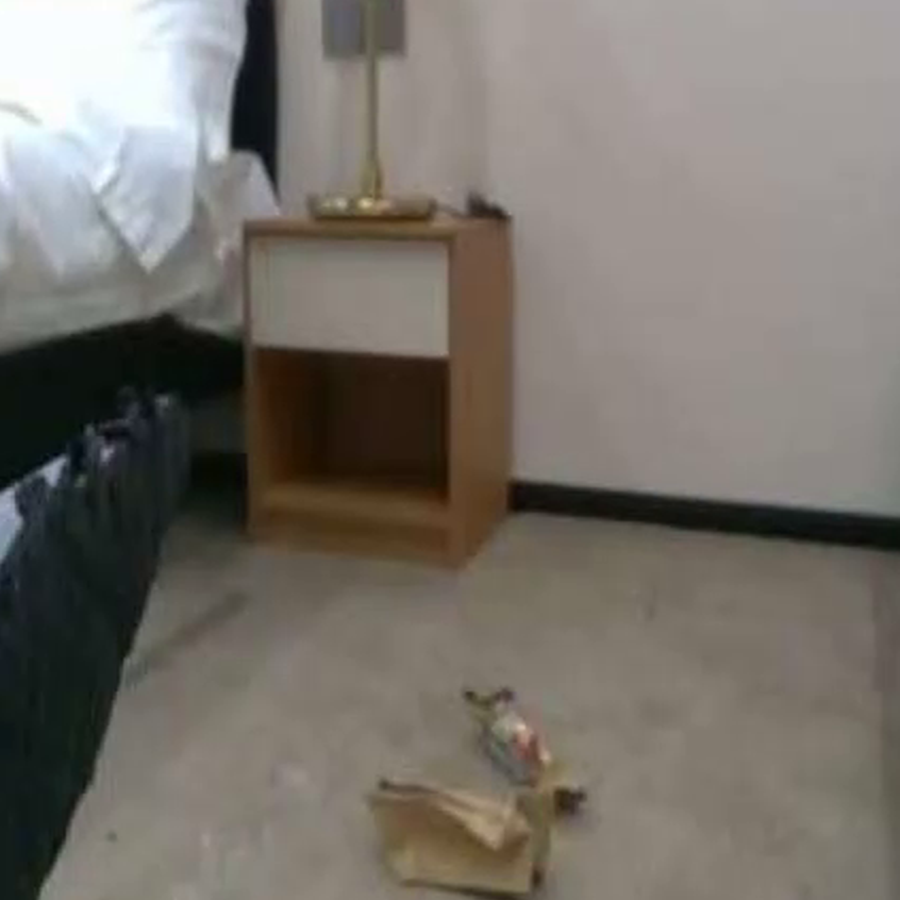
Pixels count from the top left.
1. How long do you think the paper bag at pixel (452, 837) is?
about 6.8 inches
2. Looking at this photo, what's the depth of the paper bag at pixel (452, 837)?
about 39.8 inches
